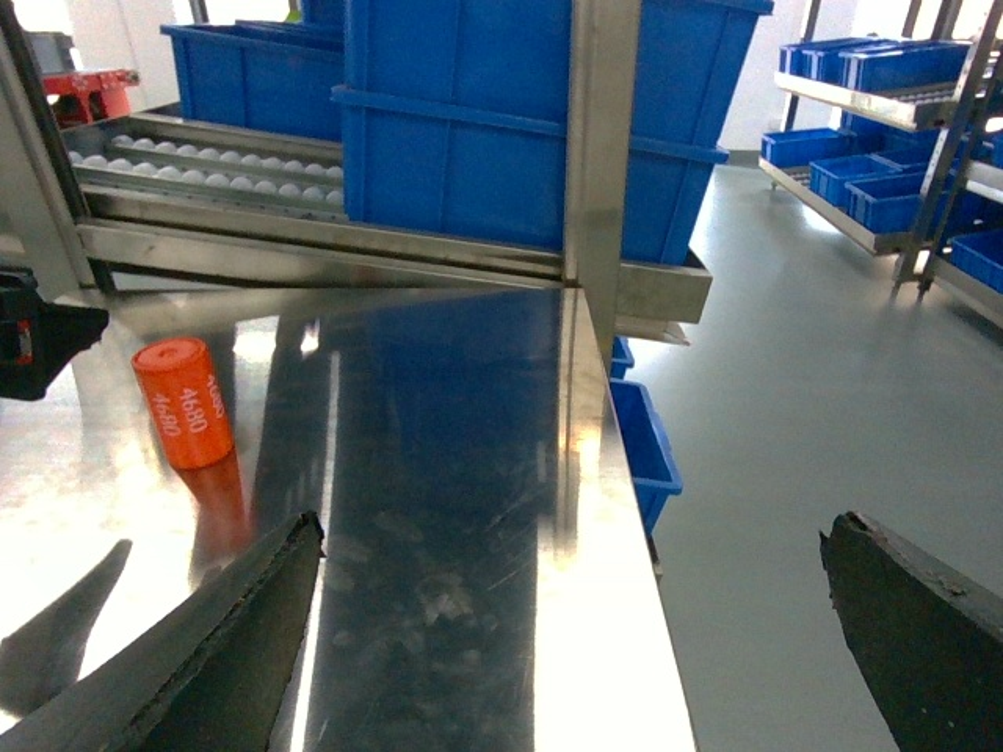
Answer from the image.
(1) what depth is the steel post at
Answer in cm. Answer in a sentence.
Solution: From the look of it, the steel post is 67.8 centimeters from the camera.
(2) How long is the capacitor (cm)? Answer in a sentence.
Solution: The physical length of the capacitor comes to roughly 9.5 centimeters.
(3) Find which of the capacitor and the small blue bin lies farther from the camera. Answer in a sentence.
Solution: Comparing how far the capacitor and the small blue bin are from the camera, the farther is the small blue bin.
